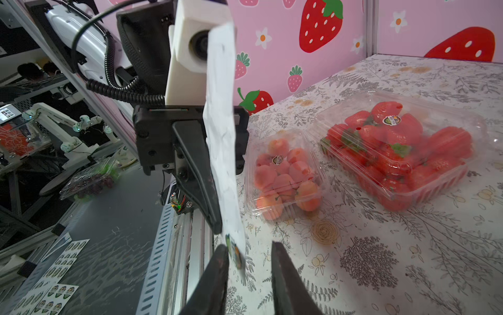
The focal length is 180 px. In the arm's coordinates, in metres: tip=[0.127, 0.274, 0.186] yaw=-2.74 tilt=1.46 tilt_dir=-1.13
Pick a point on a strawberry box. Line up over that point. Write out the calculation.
Strawberry box: pixel (394, 152)
Going straight down, the gripper lands at: (249, 255)
Error right in the picture ≈ 0.180 m
Error up in the picture ≈ 0.157 m
Picture right, in the arm's axes = (cos(yaw), sin(yaw)) = (cos(-2.74), sin(-2.74)) = (-0.920, -0.391)
Picture up, in the arm's axes = (-sin(yaw), cos(yaw)) = (0.391, -0.920)
Move = error right * picture right + error up * picture up = 0.180 * (-0.920, -0.391) + 0.157 * (0.391, -0.920) = (-0.104, -0.215) m
Target = tip + move = (0.127, 0.274) + (-0.104, -0.215) = (0.023, 0.059) m
Distance to move = sqrt((-0.104)^2 + (-0.215)^2) = 0.239 m
Lined up before the move (within 0.02 m)? 0.239 >= 0.02, so no
